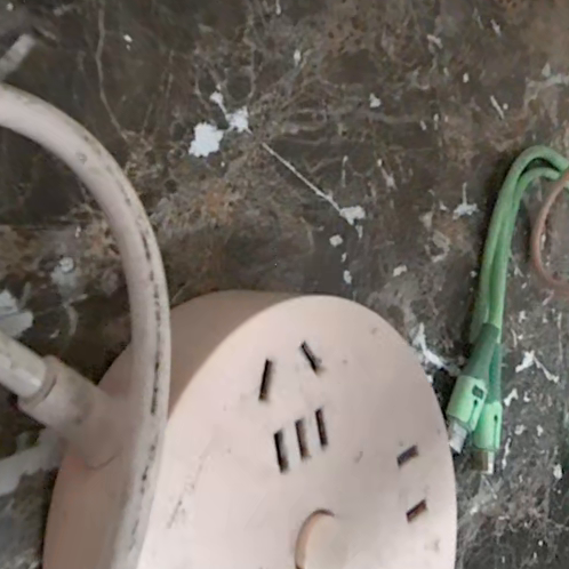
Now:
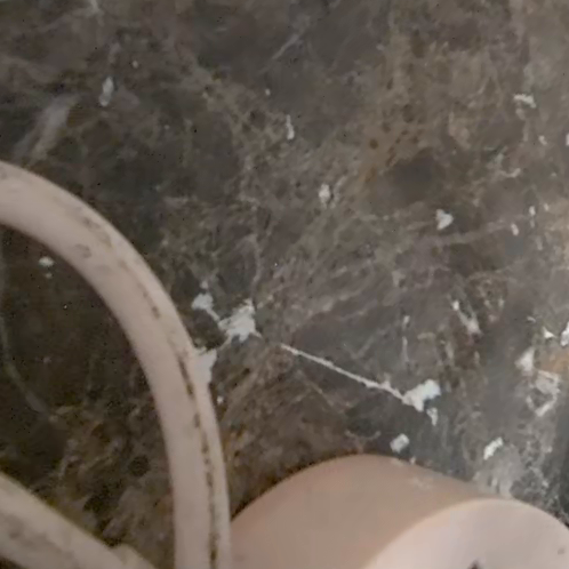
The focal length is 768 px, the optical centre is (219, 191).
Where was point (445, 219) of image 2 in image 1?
[375, 101]
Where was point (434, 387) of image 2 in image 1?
[361, 212]
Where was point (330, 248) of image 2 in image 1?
[299, 93]
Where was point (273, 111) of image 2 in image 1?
out of view
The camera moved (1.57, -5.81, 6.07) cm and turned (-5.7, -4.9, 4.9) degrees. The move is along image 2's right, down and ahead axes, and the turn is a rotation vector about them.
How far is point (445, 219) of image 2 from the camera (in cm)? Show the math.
In image 1: (375, 101)
Lens distortion: small, but non-square pixels can throw off triangulation
Depth ≈ 16.2 cm
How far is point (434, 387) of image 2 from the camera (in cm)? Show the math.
In image 1: (361, 212)
Lens distortion: small, but non-square pixels can throw off triangulation
Depth ≈ 15.7 cm
